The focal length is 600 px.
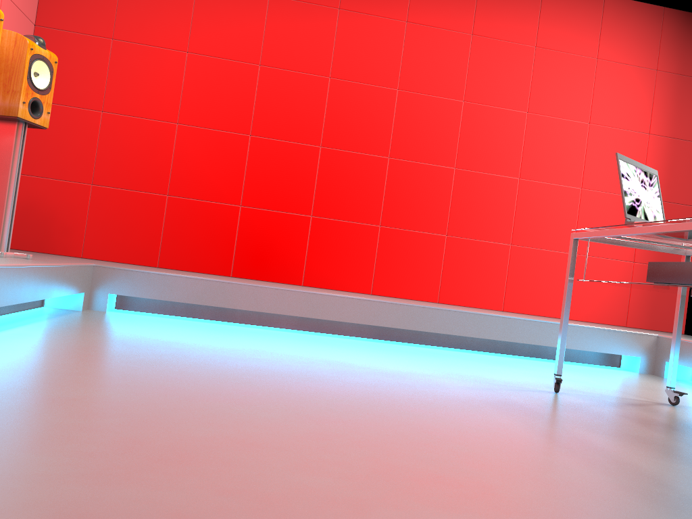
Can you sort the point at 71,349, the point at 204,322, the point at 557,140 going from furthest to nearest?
the point at 557,140 → the point at 204,322 → the point at 71,349

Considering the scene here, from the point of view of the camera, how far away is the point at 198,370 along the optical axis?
6.48 feet

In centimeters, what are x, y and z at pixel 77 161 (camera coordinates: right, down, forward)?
(-181, -66, 403)

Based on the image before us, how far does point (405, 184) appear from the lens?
4347 millimetres

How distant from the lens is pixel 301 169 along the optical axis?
4.24 metres

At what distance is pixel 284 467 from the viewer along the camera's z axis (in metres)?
1.14

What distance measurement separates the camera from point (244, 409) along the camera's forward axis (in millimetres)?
1538

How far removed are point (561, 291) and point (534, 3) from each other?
2.17 meters

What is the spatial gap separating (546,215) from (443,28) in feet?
5.17

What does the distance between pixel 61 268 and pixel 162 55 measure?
198 cm

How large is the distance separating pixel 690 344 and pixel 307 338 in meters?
2.21

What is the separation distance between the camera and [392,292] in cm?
433

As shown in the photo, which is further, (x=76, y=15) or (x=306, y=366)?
(x=76, y=15)

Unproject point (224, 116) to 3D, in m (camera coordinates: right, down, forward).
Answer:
(-0.84, -0.99, 4.17)

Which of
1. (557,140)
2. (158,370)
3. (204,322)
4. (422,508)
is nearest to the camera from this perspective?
(422,508)

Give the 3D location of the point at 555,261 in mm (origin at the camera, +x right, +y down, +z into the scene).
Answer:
(1574, 13, 4510)

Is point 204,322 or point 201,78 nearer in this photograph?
point 204,322

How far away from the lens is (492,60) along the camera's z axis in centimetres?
445

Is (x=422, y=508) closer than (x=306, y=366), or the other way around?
(x=422, y=508)

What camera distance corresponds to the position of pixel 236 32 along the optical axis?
4.18 meters

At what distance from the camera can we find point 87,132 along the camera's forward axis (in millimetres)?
4038

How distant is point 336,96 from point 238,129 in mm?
736

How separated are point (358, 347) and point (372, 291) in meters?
1.17
